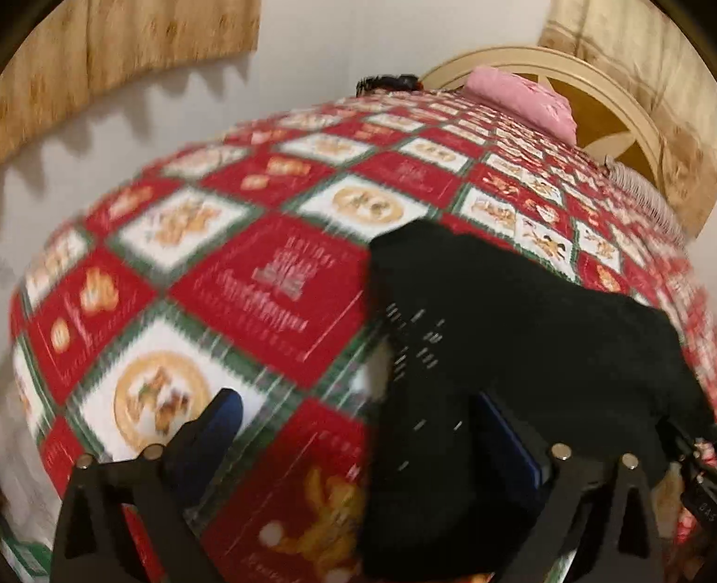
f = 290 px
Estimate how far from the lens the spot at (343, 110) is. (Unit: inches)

17.0

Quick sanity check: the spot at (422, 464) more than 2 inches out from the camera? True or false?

True

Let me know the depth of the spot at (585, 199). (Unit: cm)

37.9

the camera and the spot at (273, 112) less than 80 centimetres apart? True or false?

False

